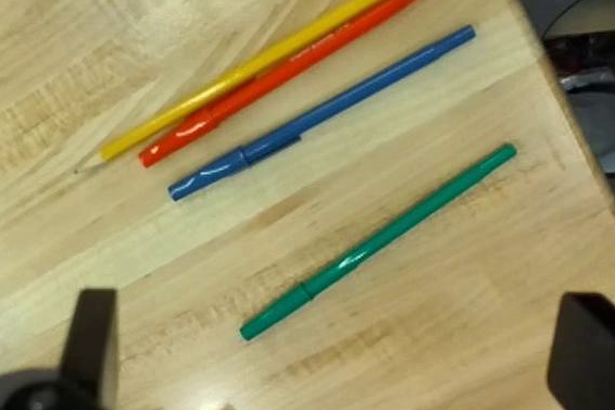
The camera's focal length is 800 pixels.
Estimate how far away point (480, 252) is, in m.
0.38
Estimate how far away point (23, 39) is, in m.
0.36
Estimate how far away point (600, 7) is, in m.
0.88
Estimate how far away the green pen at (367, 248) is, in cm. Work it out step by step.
Actual span ≈ 15.4 cm
Opposite edges: (241, 336), (514, 148)
Span in the image = √((514 - 241)² + (336 - 148)²) = 331 px
Distance from the camera = focal length · actual span / span in the image = 800 · 15.4 / 331 = 37.2 cm
